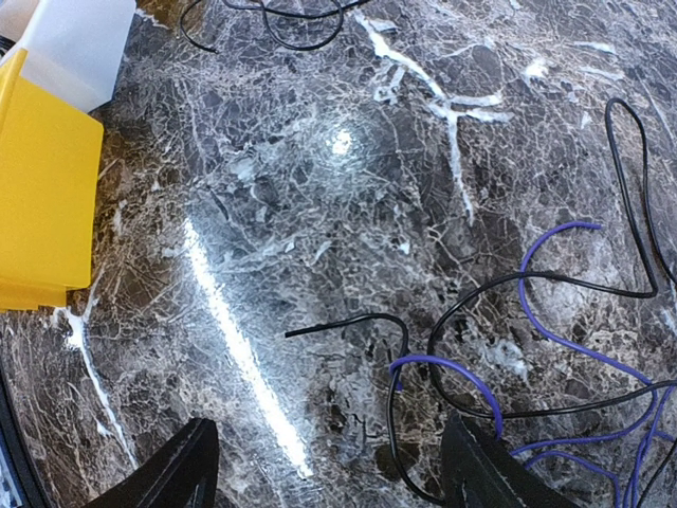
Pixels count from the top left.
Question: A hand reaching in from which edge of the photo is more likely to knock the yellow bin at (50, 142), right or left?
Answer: left

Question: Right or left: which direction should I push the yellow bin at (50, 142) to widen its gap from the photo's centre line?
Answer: left

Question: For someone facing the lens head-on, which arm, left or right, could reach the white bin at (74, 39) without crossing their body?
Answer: right

